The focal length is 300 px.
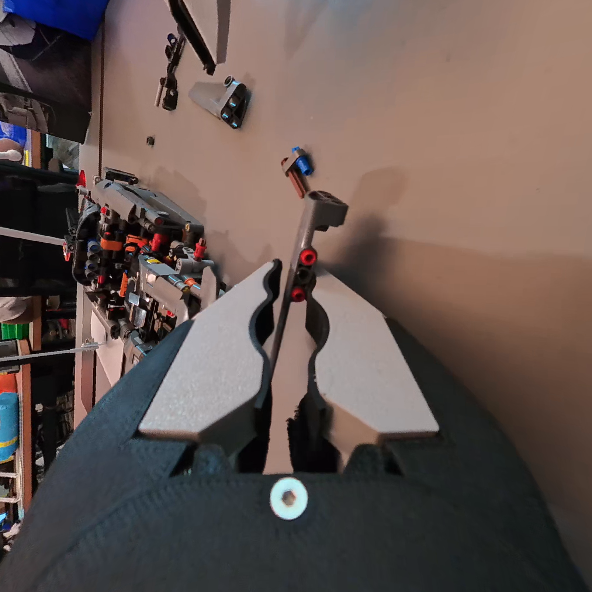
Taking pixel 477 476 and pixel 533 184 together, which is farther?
pixel 533 184

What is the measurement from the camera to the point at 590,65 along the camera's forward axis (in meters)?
0.08

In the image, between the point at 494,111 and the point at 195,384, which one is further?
the point at 494,111

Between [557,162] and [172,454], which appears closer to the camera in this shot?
[172,454]

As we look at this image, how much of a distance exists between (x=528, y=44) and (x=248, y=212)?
14.2 cm

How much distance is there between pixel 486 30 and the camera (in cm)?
9.7

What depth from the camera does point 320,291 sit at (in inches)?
4.25

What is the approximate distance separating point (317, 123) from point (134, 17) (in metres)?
0.35

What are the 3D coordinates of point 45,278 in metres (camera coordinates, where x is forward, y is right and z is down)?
(1.094, -0.943, -0.065)

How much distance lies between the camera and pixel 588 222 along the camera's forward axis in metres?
0.08

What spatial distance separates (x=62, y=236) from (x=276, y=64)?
4.188 ft

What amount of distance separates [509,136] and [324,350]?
0.289 ft

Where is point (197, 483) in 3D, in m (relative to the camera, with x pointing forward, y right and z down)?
(0.051, -0.017, 0.032)

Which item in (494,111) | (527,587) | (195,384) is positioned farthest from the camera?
(494,111)

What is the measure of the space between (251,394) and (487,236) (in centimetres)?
8.9

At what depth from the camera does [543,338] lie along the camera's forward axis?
8.9cm

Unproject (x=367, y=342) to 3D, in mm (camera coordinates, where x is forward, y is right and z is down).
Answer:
(86, 20, 13)

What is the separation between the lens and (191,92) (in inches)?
9.06

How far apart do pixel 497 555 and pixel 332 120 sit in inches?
6.09

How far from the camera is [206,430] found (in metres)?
0.06

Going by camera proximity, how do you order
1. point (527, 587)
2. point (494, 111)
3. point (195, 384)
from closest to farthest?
point (527, 587)
point (195, 384)
point (494, 111)

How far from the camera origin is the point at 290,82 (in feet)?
0.52

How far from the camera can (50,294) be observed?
3.653 feet
